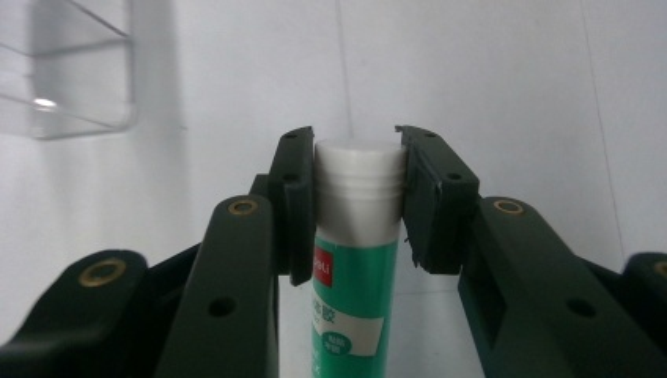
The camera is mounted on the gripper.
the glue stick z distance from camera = 0.099m.
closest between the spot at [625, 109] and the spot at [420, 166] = The spot at [420, 166].
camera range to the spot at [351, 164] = 0.095m.
